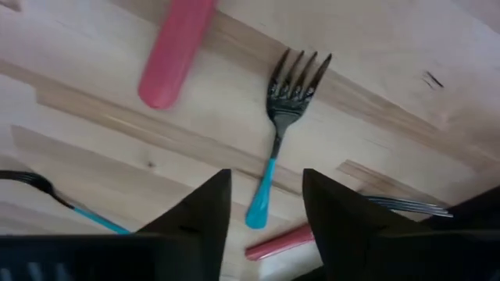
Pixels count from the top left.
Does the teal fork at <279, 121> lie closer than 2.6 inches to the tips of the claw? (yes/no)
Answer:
Yes
